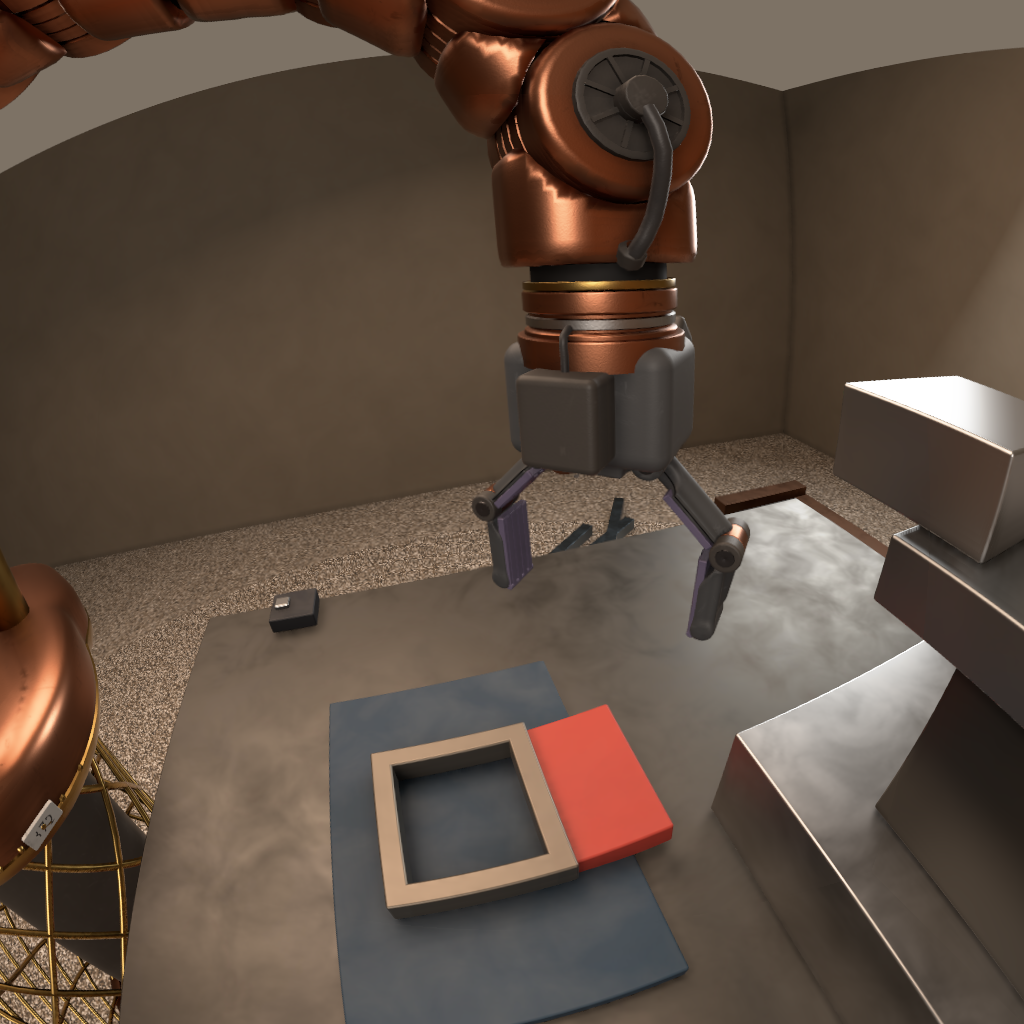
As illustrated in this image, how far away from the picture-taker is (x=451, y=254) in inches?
96.19

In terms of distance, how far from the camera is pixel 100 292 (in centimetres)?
200.7

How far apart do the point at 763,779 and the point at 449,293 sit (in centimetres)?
263.8

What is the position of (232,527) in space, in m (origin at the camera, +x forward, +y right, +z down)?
(2.746, -1.592, 0.088)

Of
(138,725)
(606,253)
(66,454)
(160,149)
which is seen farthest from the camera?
(66,454)

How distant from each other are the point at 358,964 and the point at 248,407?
2.734 metres

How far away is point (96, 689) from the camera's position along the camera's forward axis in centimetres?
38.6

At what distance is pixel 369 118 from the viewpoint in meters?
2.033

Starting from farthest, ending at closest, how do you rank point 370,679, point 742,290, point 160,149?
point 742,290, point 160,149, point 370,679

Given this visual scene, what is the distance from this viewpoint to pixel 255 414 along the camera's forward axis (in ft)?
8.296

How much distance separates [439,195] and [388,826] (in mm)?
2681

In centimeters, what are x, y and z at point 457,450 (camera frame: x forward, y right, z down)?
(290.3, -30.0, -33.8)

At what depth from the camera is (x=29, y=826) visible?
229 millimetres

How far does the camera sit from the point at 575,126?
0.137 m

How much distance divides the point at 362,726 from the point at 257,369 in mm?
2508

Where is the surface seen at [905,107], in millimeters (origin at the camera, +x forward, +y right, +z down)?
(1599, 1992, -2048)

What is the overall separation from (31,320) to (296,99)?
1.836 m

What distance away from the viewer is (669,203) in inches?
6.40

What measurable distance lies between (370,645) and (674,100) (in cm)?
52.5

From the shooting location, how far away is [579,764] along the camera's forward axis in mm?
345

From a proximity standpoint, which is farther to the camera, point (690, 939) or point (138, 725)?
point (138, 725)

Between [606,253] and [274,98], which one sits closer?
[606,253]

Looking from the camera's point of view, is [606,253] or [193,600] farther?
[193,600]
